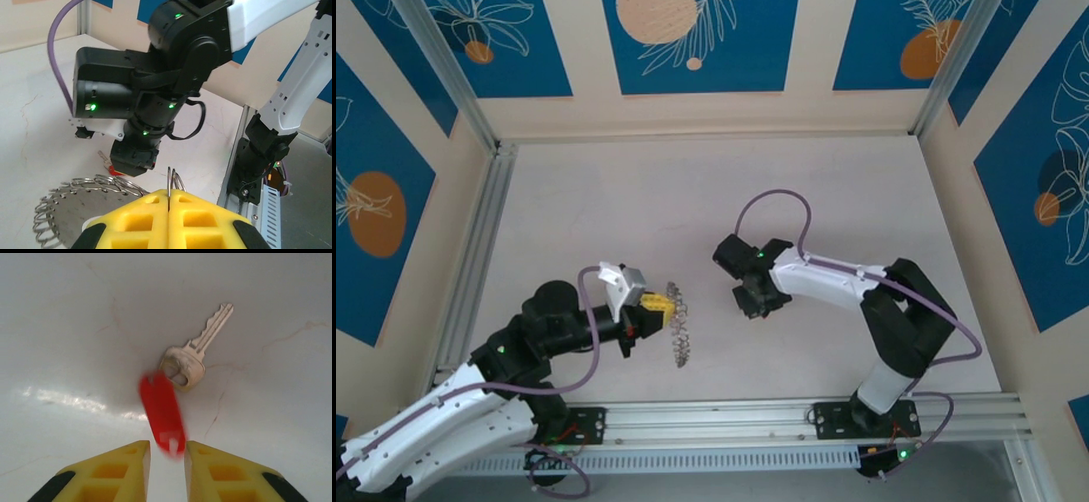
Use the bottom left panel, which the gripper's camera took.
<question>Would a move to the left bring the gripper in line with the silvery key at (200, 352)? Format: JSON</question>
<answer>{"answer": false}</answer>
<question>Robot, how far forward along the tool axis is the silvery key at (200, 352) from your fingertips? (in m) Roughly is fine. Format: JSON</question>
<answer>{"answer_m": 0.04}</answer>
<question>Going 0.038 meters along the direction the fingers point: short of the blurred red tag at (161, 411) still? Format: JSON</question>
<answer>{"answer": false}</answer>
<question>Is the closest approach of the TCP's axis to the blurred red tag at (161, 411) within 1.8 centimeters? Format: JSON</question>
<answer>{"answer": true}</answer>
